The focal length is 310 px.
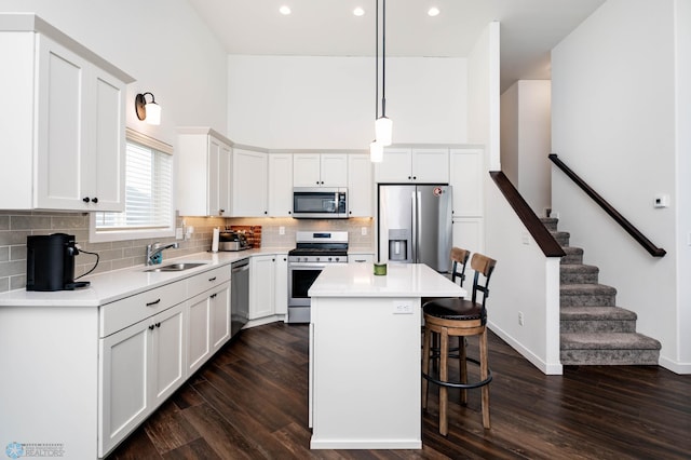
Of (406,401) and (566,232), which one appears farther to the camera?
(566,232)

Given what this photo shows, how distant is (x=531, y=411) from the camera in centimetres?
214

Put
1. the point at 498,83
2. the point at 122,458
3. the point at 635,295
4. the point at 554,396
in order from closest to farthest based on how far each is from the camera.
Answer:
the point at 122,458
the point at 554,396
the point at 635,295
the point at 498,83

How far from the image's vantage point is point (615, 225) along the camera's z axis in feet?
11.0

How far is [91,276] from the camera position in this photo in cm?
219

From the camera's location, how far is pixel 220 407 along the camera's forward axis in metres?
2.21

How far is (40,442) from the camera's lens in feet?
5.23

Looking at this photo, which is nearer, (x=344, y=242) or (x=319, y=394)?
(x=319, y=394)

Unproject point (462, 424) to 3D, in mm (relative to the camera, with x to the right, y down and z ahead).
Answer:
(755, 1256, 2010)

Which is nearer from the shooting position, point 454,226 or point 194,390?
point 194,390

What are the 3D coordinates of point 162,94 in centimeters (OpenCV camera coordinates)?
(-178, -132, 304)

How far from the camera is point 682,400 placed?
7.52 feet

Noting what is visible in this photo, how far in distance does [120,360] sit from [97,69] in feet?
5.59

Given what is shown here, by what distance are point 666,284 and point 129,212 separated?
15.8ft

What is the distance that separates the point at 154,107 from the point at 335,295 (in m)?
2.31

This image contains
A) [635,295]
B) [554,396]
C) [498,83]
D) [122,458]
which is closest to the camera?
[122,458]

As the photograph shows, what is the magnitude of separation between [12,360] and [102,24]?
2.31m

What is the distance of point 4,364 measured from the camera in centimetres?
157

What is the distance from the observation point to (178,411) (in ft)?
7.05

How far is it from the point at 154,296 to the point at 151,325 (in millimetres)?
181

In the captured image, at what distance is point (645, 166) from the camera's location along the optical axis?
304 centimetres

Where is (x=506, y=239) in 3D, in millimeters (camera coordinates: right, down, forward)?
(1804, 103, 3484)

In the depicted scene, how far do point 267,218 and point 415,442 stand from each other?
3.54 meters
